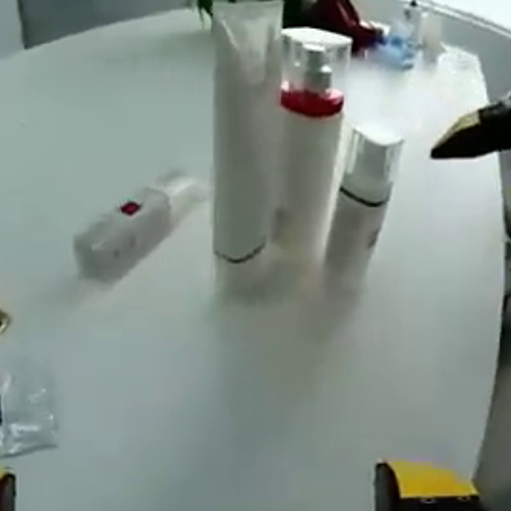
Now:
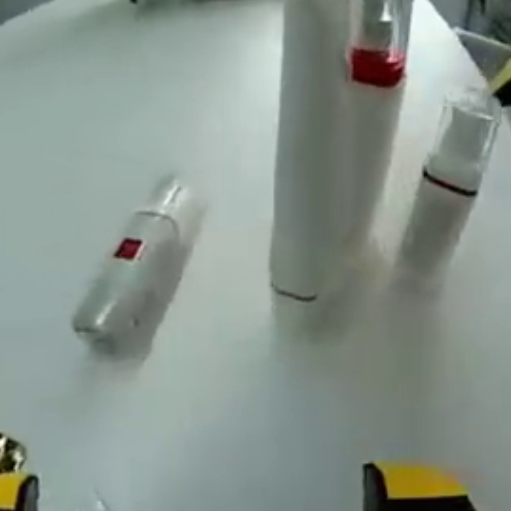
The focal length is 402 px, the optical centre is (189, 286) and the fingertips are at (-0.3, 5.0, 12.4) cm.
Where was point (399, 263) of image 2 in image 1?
[324, 260]
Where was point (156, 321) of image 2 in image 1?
[135, 261]
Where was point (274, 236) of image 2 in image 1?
[214, 211]
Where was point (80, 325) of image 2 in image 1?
[79, 246]
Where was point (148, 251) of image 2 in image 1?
[143, 213]
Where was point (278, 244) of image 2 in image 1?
[217, 210]
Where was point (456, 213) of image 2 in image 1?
[361, 220]
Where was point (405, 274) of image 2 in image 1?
[327, 270]
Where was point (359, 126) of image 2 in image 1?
[287, 144]
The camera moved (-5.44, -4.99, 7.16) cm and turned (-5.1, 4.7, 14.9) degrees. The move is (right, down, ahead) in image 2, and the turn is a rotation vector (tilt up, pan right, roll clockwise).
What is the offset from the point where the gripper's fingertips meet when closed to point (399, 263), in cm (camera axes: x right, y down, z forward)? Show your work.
Match in image 1: (324, 260)
Lens distortion: too large to triangulate
Depth by eye ≈ 20.3 cm
Right of the camera ≈ 11.8 cm
Down from the camera ≈ -1.3 cm
From the fingertips = (right, down, depth) − fingertips = (11.8, -1.3, 20.3) − (-0.3, 5.0, 12.4) = (12.1, -6.3, 7.9) cm
Is that point where the fingertips would close? no
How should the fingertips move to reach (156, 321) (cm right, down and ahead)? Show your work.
Match in image 1: (135, 261)
Lens distortion: small
Corrected for the turn = (135, 261) rotated by (5.1, -4.7, -14.9) degrees = (91, 244)
Parallax in y = 244 − 321 = -77 px
Pixels from centre = 244 − 286 = -42 px
Depth = (focal length × move down − pixels from centre × move ahead) / parallax = (402 × (-4.99) − (-42) × 7.16) / (-77) = (-2005.98 − (-300.72)) / (-77) = -1705.26 / (-77) = 22.1 cm
Right of the camera = (x − centre x) × depth / focal length = (156 − 189) × 22.1 / 402 = -1.8 cm
Down from the camera = (y − centre y) × depth / focal length = (321 − 286) × 22.1 / 402 = 1.9 cm
From the fingertips = (right, down, depth) − fingertips = (-1.8, 1.9, 22.1) − (-0.3, 5.0, 12.4) = (-1.5, -3.1, 9.7) cm
Is that point where the fingertips would close? no
